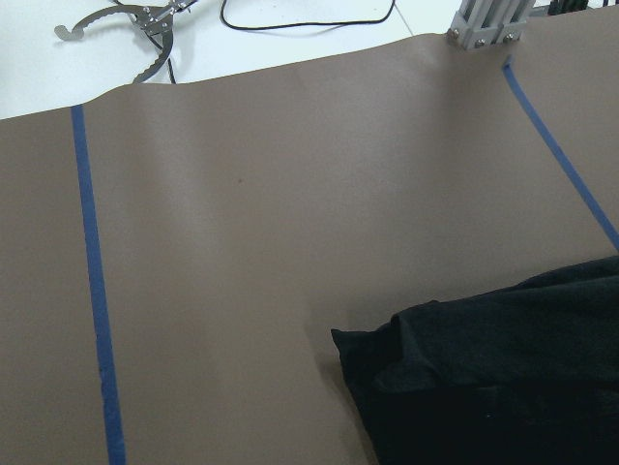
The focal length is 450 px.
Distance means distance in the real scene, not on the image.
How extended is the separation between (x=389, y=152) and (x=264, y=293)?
0.546 feet

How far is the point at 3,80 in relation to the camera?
0.545 meters

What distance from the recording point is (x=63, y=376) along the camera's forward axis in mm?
300

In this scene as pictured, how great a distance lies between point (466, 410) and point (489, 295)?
0.262ft

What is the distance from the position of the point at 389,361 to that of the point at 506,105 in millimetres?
273

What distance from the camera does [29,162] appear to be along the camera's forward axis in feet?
1.223

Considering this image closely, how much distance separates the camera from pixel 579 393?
29.6cm

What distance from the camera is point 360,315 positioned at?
32.8cm

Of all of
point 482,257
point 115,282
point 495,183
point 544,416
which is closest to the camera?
point 544,416

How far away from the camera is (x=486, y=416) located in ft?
0.948

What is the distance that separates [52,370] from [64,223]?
11.3 cm

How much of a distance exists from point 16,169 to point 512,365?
408 mm

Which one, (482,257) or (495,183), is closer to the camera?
(482,257)

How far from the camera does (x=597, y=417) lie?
291 mm

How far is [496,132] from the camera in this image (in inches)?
16.08

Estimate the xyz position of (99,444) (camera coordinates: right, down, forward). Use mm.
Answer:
(-133, 132, 283)

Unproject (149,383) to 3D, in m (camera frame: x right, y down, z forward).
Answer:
(-0.107, 0.099, 0.301)

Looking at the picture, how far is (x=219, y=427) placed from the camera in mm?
291

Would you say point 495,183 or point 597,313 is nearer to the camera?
point 597,313

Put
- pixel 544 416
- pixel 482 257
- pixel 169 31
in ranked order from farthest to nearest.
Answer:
pixel 169 31 → pixel 482 257 → pixel 544 416

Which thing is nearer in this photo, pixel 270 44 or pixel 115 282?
pixel 115 282

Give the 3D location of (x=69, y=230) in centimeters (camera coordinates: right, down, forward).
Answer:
(-18.6, -0.4, 34.7)

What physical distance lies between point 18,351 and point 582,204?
1.468ft
